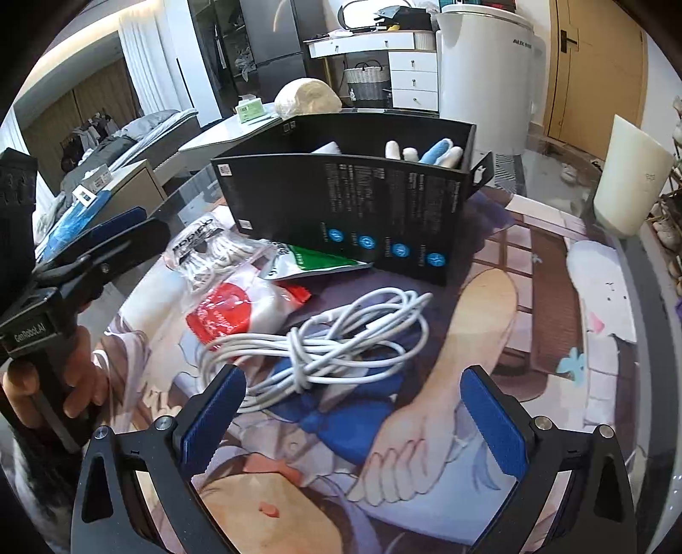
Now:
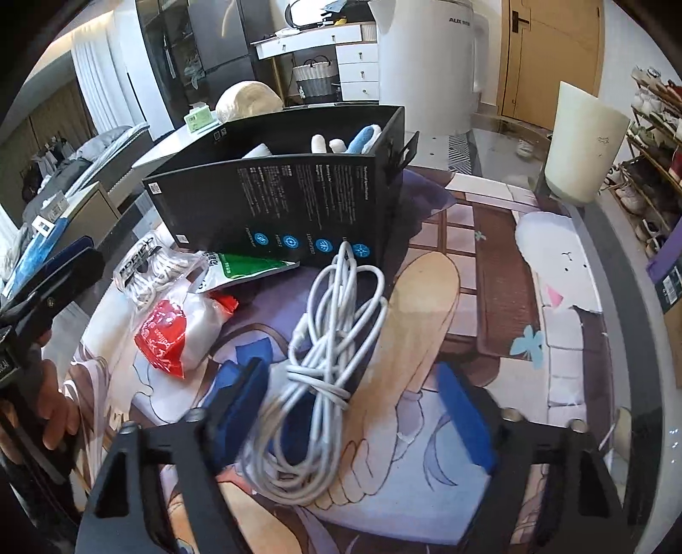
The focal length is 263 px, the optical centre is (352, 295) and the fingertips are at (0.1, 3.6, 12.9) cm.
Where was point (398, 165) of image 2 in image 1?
[474, 182]
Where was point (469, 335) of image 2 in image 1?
[524, 350]
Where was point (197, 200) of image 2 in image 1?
[272, 187]
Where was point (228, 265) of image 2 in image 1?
[300, 256]
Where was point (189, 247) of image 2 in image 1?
[251, 234]
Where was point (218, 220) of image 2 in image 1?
[289, 211]
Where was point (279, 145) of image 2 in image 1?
[349, 146]
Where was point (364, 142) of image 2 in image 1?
[439, 154]
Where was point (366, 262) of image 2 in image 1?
[438, 272]
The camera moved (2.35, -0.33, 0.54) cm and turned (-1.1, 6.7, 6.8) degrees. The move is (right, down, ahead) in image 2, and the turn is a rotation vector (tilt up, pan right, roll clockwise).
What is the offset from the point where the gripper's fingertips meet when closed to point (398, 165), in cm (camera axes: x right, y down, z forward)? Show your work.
Match in image 1: (474, 182)
Lens distortion: too large to triangulate
Estimated depth ~ 15.8 cm
Right of the camera ~ 3.1 cm
Down from the camera ~ -8.7 cm
From the fingertips = (right, down, depth) - fingertips = (3.1, -8.7, 15.8) - (0.1, 3.6, 12.9) = (3.0, -12.3, 2.9) cm
Between the fingers? no
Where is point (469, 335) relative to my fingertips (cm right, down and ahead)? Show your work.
Match in image 1: (524, 350)
Lens distortion: too large to triangulate
Estimated depth ~ 13.5 cm
Right of the camera ~ 6.6 cm
Down from the camera ~ 2.2 cm
From the fingertips = (right, down, depth) - fingertips = (6.6, 2.2, 13.5) - (0.1, 3.6, 12.9) = (6.5, -1.4, 0.6) cm
Between the fingers? no
